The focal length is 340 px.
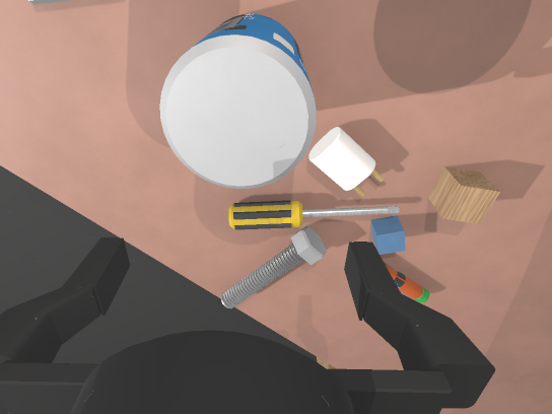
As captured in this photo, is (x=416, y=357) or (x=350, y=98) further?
(x=350, y=98)

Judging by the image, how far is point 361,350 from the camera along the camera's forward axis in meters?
0.436

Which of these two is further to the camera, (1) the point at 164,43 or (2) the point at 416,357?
(1) the point at 164,43

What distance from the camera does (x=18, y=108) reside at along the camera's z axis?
26.3 centimetres

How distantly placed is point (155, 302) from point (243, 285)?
4.569 ft

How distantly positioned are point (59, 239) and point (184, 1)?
56.80 inches

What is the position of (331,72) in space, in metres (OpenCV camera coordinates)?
(0.040, -0.097, 0.249)

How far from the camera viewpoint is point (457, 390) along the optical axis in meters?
0.097

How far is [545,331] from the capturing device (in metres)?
0.409

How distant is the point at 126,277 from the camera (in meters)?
1.481

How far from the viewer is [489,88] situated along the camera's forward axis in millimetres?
256

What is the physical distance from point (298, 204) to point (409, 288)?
0.153 m

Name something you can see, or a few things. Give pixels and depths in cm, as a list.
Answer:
- screwdriver (288, 214): 29.1 cm
- plug (343, 160): 26.2 cm
- can (239, 105): 15.2 cm
- bolt (277, 266): 32.5 cm
- marker (408, 285): 34.9 cm
- cube (388, 234): 30.2 cm

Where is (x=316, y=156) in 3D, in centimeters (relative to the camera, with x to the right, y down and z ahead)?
(3.1, -3.8, 26.3)

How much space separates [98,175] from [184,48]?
0.139 meters

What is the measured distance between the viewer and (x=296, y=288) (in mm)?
375

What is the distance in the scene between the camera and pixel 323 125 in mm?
271
